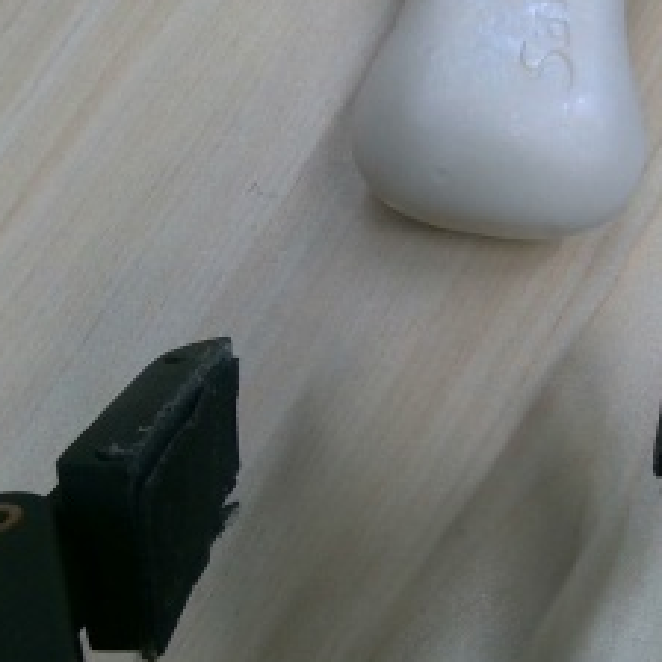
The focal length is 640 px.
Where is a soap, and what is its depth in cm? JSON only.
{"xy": [503, 110], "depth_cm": 10.4}
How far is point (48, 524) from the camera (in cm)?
6.3
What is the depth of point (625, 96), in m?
0.108
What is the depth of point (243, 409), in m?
0.125
